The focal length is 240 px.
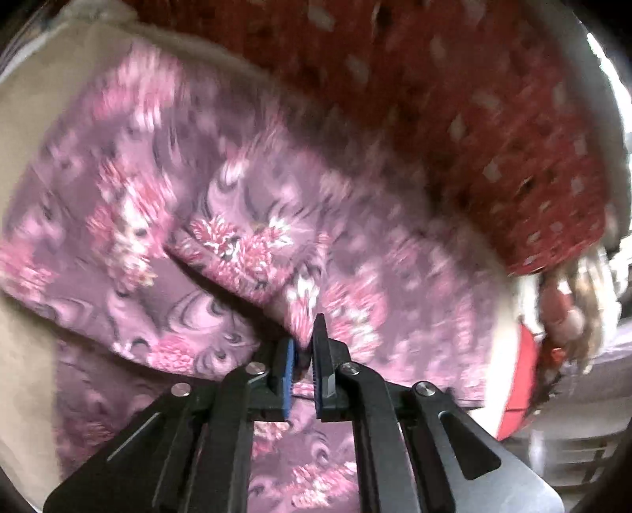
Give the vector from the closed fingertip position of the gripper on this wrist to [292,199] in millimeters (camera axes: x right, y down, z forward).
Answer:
(-8, -71, 15)

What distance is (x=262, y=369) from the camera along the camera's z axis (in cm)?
7.2

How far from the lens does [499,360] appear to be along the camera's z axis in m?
0.270

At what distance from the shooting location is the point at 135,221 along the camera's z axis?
0.099 metres

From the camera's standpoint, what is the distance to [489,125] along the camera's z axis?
0.198 m

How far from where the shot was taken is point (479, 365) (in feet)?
0.771

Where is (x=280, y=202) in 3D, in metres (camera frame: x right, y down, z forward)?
(-0.015, -0.033, 0.141)

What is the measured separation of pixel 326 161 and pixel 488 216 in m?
0.333

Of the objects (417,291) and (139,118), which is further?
(417,291)

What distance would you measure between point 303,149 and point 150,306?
0.447 ft

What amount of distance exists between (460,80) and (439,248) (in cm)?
19.2

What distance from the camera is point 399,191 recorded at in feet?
0.668

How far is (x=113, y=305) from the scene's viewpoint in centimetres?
8.7

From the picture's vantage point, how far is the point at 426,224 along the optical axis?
0.215m

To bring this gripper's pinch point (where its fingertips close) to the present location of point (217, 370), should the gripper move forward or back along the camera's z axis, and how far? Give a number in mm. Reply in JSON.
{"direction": "back", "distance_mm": 25}

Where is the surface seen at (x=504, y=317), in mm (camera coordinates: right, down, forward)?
(331, 98, 297)

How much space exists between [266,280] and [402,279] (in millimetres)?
115

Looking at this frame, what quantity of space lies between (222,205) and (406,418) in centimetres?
12.7

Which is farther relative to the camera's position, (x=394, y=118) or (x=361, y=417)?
(x=394, y=118)

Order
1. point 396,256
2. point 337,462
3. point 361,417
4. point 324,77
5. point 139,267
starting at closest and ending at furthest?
point 361,417, point 139,267, point 337,462, point 396,256, point 324,77

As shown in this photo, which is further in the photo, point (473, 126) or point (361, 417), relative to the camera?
point (473, 126)

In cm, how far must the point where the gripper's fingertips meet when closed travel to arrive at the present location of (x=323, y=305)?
1.9

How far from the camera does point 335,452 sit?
5.00 inches

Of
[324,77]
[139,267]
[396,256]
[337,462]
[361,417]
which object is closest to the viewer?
[361,417]

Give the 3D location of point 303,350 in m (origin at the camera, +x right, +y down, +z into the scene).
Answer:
(-0.001, 0.042, 0.107)

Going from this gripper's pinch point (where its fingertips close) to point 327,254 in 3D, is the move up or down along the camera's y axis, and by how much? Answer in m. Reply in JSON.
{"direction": "up", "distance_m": 0.037}

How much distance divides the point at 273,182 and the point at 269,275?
0.187ft
